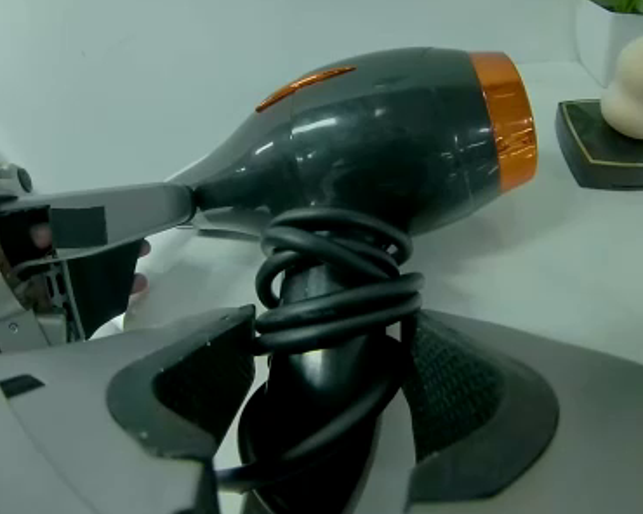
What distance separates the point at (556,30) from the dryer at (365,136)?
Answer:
0.233 m
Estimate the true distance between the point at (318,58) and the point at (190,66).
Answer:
0.181 m
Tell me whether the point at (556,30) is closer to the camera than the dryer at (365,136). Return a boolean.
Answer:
false
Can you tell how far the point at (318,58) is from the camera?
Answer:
0.217 m
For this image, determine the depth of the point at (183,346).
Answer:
0.080 m
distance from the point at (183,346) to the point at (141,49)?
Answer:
0.401 m
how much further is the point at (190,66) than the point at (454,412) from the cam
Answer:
0.175 m
